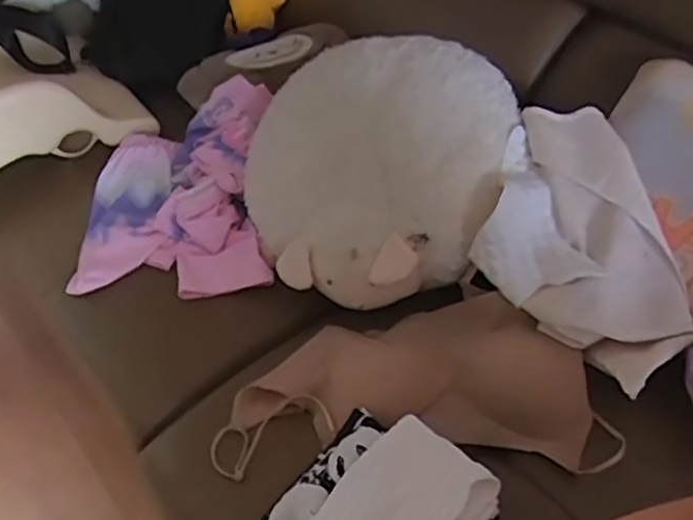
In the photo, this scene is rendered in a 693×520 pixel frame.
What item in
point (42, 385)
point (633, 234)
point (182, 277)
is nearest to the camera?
point (633, 234)

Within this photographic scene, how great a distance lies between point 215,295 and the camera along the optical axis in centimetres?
84.2

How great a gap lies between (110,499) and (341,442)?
0.632 meters

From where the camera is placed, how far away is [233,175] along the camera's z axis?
89.4 cm

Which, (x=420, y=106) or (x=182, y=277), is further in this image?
(x=182, y=277)

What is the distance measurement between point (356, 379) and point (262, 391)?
0.338 feet

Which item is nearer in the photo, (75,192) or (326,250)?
(326,250)

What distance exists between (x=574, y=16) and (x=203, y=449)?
0.722 m

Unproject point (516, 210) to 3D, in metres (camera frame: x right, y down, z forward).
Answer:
(0.180, -0.052, 0.713)

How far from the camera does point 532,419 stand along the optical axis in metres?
0.661

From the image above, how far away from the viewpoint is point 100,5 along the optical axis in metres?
1.207

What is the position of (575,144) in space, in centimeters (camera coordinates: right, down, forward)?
(24.9, -12.6, 73.4)

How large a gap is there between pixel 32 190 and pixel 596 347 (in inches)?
35.33

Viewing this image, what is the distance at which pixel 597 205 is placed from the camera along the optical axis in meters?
0.695

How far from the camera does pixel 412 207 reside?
72.8 cm

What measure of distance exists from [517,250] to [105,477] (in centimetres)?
79.0

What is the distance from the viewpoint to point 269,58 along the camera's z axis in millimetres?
1033

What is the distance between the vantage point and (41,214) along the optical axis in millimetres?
1132

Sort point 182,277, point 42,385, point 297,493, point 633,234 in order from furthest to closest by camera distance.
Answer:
point 42,385, point 182,277, point 633,234, point 297,493

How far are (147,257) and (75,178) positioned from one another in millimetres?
349

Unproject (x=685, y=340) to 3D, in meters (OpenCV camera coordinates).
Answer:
(0.323, 0.077, 0.638)

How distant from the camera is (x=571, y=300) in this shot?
66.6cm

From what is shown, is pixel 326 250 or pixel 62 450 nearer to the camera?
pixel 326 250
